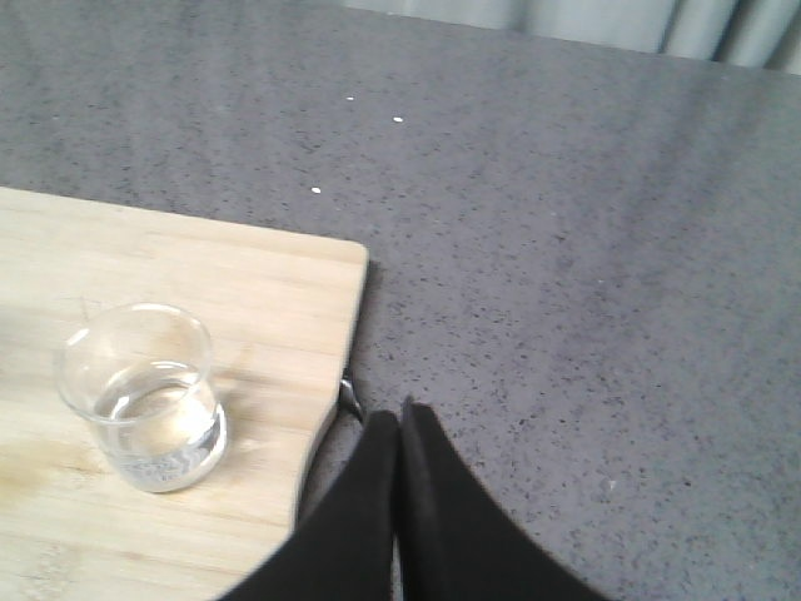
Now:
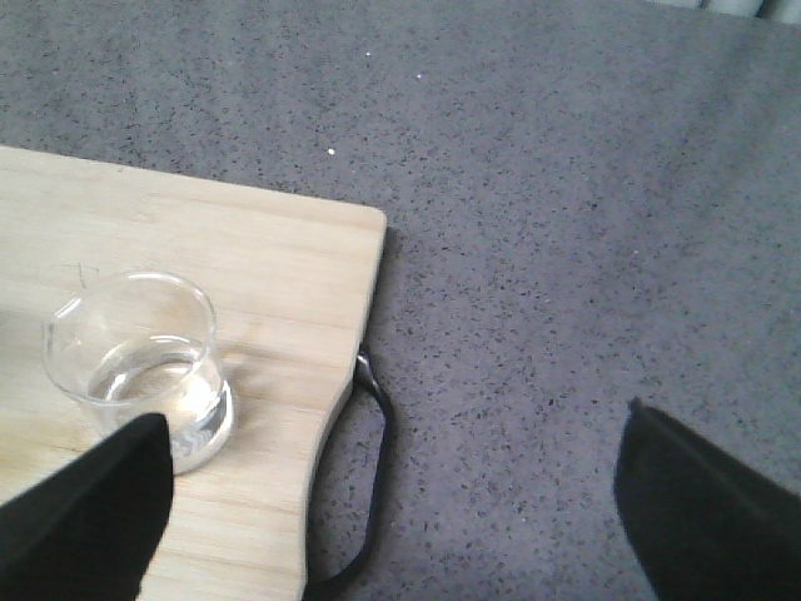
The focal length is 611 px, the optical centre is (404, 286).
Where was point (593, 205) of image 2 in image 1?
[561, 239]
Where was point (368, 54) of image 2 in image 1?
[350, 99]
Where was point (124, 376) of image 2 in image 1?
[127, 398]
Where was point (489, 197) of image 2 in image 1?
[464, 231]
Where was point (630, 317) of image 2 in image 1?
[594, 341]
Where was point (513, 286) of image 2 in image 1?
[487, 314]
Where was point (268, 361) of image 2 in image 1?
[258, 385]
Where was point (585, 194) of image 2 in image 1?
[553, 228]
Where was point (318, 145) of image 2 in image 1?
[304, 185]
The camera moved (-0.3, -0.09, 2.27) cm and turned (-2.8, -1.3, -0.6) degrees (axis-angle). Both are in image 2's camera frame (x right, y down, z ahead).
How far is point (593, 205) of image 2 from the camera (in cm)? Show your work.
In image 1: (561, 239)
Lens distortion: small
With the camera's turn undone = (561, 239) rotated by (2.8, 1.3, 0.6) degrees = (577, 210)
Parallax in x = 577 − 593 = -16 px
Pixels from centre = 577 − 404 = 173 px
Depth = (focal length × move right − pixels from centre × move ahead) ÷ parallax = (611 × (-0.3) − 173 × 2.27) ÷ (-16) = (-183.3 − 392.71) ÷ (-16) = -576.01 ÷ (-16) = 36.0 cm
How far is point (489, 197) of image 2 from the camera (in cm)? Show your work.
In image 1: (464, 231)
Lens distortion: small
With the camera's turn undone = (464, 231) rotated by (2.8, 1.3, 0.6) degrees = (479, 201)
Parallax in x = 479 − 489 = -10 px
Pixels from centre = 479 − 404 = 75 px
Depth = (focal length × move right − pixels from centre × move ahead) ÷ parallax = (611 × (-0.3) − 75 × 2.27) ÷ (-10) = (-183.3 − 170.25) ÷ (-10) = -353.55 ÷ (-10) = 35.4 cm
